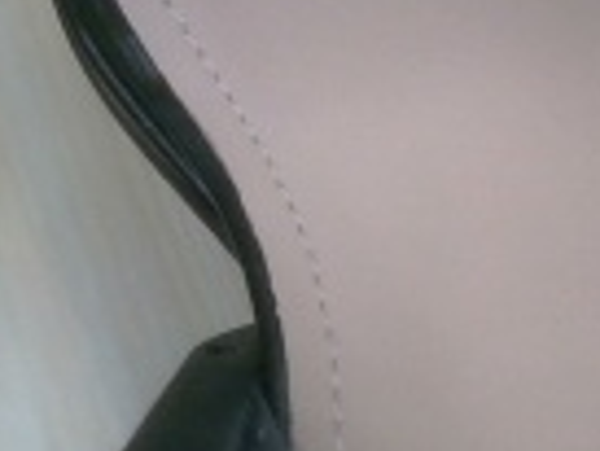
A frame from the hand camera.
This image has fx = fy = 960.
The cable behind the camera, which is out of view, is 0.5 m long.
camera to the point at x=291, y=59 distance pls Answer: 0.094 meters
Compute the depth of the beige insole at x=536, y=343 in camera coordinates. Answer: 0.083 meters
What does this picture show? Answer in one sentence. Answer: It is a blurry close-up of a smooth pinkish-beige surface with a line of stitching beside a dark edge, with a dark piece at the lower left and a pale background.
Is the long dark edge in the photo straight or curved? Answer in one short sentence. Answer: It is curved.
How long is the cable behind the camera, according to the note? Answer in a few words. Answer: 0.5 m long
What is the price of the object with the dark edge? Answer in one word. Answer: Unknown
